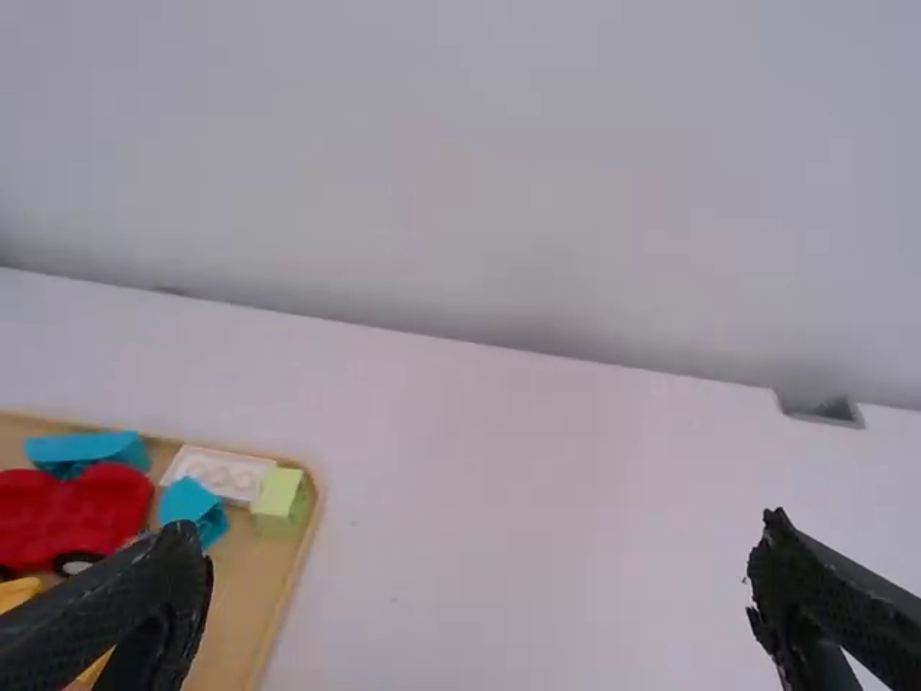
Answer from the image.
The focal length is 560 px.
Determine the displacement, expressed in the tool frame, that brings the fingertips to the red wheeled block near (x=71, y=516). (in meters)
left: 0.229; down: 0.151; forward: 0.173

